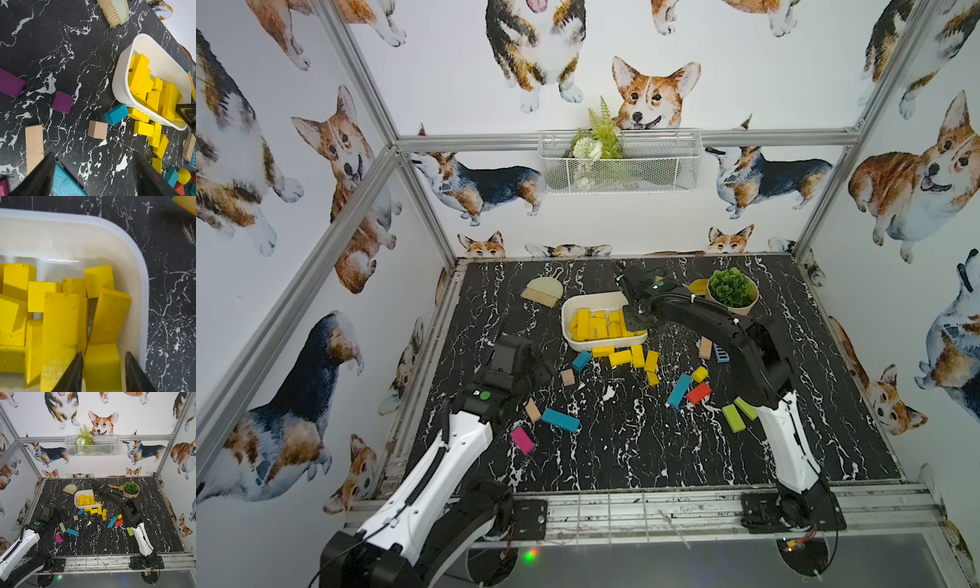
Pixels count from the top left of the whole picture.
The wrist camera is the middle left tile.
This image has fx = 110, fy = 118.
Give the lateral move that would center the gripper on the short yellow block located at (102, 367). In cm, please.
left 0.2 cm

